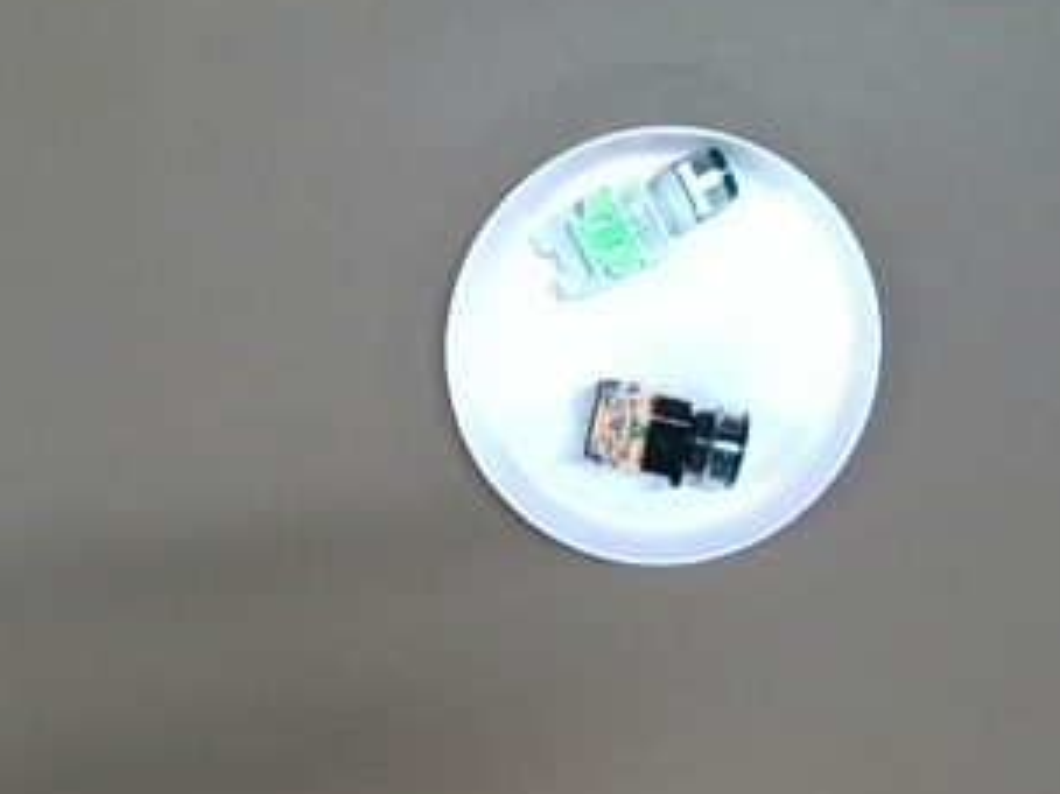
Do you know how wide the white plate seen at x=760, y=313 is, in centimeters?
Maybe 18.5 cm.
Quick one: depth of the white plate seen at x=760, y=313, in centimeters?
I'd say 58.5 cm.
